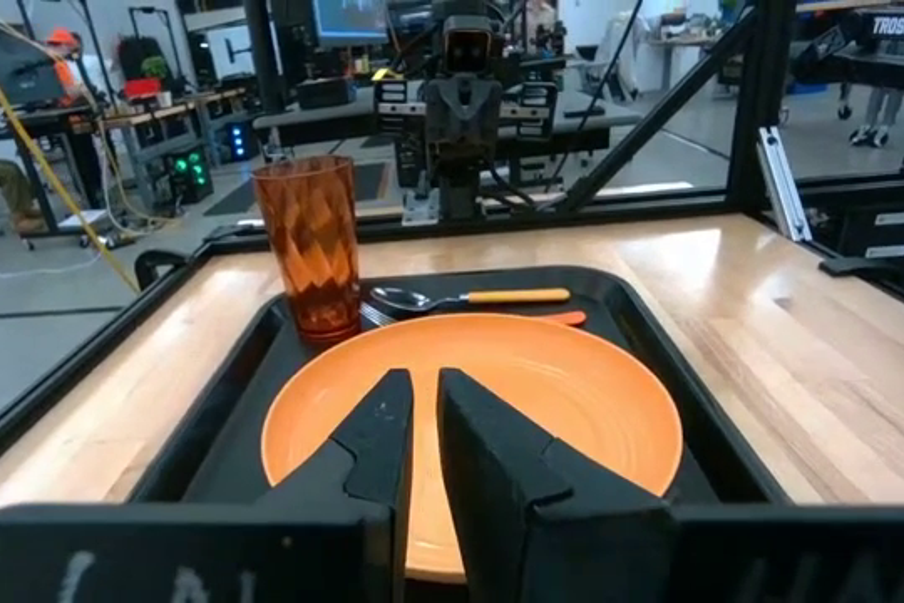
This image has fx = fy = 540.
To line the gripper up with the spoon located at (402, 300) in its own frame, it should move 0.4 inches right and 4.8 inches down.
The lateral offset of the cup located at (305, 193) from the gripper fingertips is 2.8 inches left.
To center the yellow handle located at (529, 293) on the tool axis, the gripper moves 5.2 inches right and 4.4 inches down.
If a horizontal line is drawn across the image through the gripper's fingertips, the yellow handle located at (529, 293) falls above it.
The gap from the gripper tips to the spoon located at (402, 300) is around 17.0 inches.
